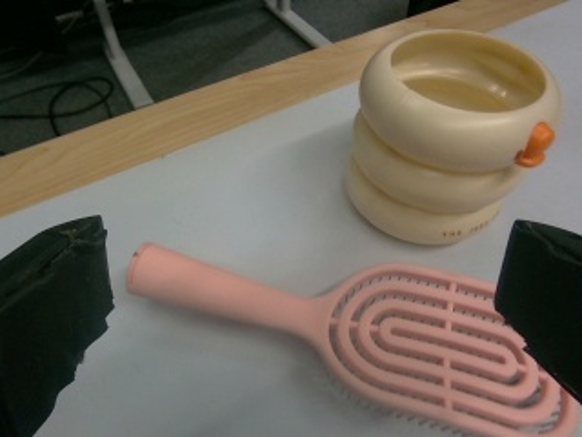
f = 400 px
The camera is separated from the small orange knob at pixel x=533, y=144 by 19.1 cm.
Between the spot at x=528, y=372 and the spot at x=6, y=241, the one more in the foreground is the spot at x=528, y=372.
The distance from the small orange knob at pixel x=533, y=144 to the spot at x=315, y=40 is 160.9 cm.
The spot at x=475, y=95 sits 24.4 cm from the camera.
